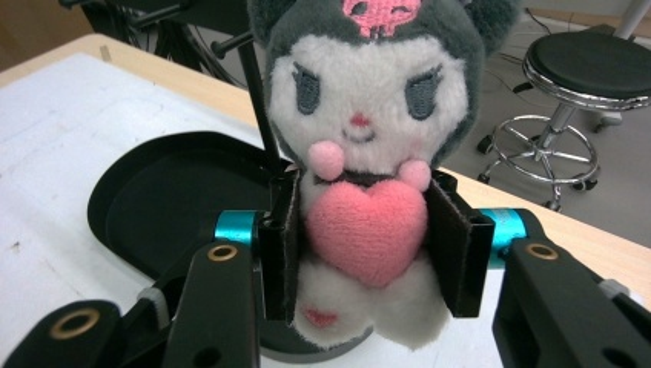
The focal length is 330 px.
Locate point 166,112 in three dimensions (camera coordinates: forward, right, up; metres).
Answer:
(0.437, -0.209, 0.093)

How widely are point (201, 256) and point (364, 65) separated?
0.184 ft

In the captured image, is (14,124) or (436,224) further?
(14,124)

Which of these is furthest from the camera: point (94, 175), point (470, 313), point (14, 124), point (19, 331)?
point (14, 124)

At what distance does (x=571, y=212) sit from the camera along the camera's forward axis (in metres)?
1.111

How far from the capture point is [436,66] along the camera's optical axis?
80 millimetres

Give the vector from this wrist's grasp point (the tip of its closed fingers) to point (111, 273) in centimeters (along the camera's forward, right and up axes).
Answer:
(17.7, -19.6, -7.3)

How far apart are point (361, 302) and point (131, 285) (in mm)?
268

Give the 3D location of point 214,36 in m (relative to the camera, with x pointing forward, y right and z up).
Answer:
(2.047, -0.687, 0.909)

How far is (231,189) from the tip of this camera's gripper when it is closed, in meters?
0.257

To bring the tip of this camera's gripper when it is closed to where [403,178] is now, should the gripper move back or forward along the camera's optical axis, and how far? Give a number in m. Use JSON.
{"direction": "back", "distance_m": 0.022}

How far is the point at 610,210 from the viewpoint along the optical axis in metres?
1.116

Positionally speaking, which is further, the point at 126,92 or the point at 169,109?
the point at 126,92

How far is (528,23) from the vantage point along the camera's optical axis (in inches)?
78.88

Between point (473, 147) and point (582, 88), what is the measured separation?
1.793ft

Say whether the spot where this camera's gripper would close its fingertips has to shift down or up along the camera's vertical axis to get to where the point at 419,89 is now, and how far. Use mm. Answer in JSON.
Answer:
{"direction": "up", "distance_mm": 29}

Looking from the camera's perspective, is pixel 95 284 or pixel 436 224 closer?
pixel 436 224

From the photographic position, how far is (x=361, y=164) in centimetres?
8.9

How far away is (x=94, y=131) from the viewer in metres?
0.418

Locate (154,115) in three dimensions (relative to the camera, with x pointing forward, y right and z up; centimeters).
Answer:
(43.5, -22.4, 8.9)

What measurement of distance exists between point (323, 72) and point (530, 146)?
1285 mm

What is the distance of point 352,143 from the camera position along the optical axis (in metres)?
0.086

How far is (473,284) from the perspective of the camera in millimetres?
76

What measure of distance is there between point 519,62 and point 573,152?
73.3 centimetres

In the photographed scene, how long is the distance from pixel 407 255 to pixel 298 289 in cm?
3.0

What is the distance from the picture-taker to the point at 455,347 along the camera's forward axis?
9.63 inches

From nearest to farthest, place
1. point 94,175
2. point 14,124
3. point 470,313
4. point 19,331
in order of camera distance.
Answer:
point 470,313 < point 19,331 < point 94,175 < point 14,124
